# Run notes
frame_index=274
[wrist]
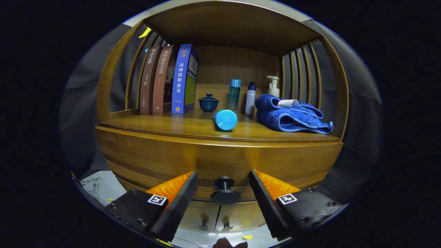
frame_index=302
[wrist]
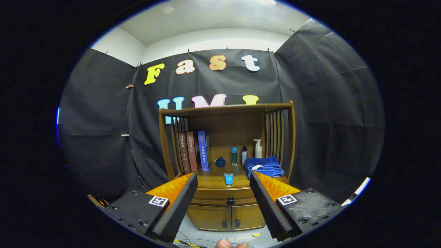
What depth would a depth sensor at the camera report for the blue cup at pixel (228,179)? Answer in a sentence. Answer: The blue cup at pixel (228,179) appears at a camera distance of 48.1cm.
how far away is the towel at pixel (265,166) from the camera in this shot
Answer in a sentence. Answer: The distance from the camera to the towel at pixel (265,166) is 49.2cm.
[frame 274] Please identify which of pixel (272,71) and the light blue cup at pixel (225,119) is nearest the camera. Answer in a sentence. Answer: Comparing pixel (272,71) and the light blue cup at pixel (225,119), the smaller distance from the camera belongs to the light blue cup at pixel (225,119).
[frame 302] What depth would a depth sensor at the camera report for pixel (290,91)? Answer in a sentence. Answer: Pixel (290,91) sits 97.3cm from the camera.
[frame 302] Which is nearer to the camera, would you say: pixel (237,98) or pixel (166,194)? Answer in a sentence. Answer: Between pixel (166,194) and pixel (237,98), the nearer to the camera turns out to be pixel (166,194).
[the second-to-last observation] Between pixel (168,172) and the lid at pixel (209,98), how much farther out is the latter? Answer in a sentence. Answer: Relative to pixel (168,172), the lid at pixel (209,98) is further back by 24.5cm.
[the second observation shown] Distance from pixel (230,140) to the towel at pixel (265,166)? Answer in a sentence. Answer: The towel at pixel (265,166) and pixel (230,140) sit about 33.0cm from each other.
